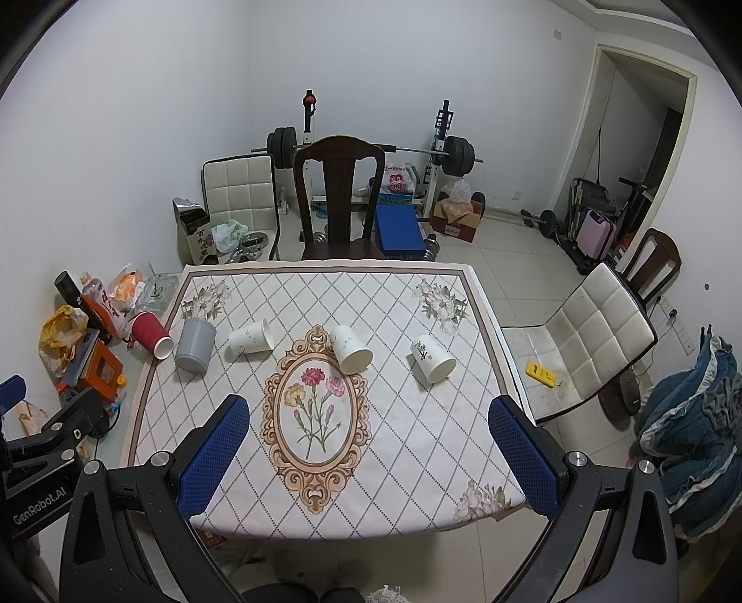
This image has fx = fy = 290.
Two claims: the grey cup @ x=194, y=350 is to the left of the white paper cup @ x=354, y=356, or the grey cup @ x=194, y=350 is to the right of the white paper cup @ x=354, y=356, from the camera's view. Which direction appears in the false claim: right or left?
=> right
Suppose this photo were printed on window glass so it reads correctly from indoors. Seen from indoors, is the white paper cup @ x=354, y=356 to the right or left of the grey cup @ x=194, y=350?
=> right
